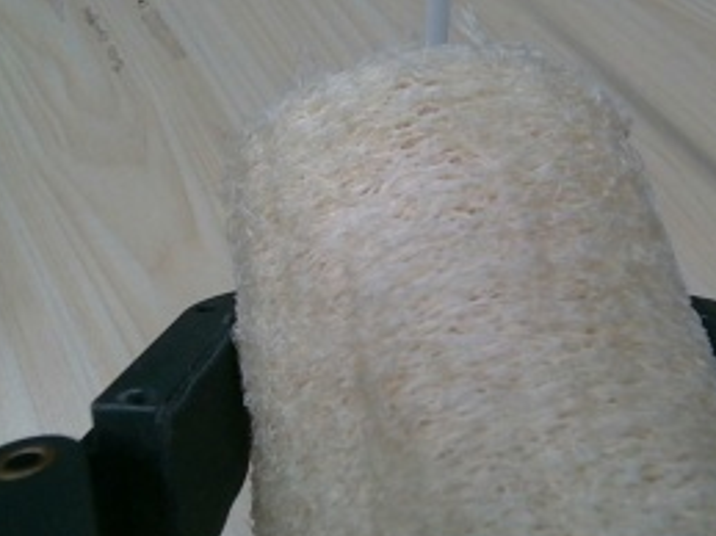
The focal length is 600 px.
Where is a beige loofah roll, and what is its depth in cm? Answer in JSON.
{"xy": [504, 471], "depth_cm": 5.6}
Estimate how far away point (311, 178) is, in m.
0.072
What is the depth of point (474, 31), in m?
0.266
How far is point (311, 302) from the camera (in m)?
0.069
